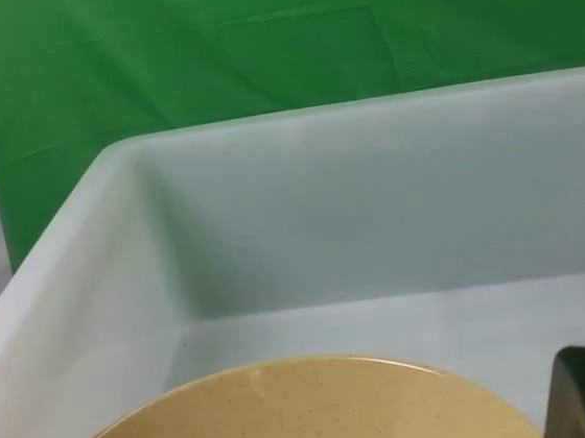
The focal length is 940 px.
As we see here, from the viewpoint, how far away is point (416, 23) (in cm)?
68.0

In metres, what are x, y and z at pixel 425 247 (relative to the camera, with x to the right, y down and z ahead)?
(0.098, 0.021, 0.701)

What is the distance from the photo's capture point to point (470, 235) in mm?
695

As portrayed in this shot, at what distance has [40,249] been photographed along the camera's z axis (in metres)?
0.536

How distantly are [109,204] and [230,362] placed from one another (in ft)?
0.477

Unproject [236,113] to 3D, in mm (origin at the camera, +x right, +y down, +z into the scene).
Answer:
(-43, -82, 722)

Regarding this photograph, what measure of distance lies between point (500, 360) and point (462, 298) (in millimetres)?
87

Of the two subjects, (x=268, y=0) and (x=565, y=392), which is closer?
(x=565, y=392)

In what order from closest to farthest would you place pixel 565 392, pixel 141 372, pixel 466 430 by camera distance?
pixel 565 392
pixel 466 430
pixel 141 372

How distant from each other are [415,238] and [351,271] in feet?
0.178

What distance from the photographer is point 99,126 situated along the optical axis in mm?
737

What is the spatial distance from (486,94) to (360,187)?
111 mm

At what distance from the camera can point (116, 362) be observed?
22.59 inches

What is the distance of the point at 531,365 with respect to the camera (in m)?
0.608

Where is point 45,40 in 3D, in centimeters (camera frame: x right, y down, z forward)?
(-18.9, -13.7, 71.3)

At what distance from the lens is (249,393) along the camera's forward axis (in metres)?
0.489

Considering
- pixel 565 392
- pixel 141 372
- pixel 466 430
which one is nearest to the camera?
pixel 565 392

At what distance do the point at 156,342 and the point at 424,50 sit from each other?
11.23 inches

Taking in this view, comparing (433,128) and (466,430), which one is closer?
(466,430)

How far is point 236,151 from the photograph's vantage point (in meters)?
0.683

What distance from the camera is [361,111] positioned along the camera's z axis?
67.2 centimetres

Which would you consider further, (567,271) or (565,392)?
(567,271)

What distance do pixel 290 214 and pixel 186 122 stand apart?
0.369 ft
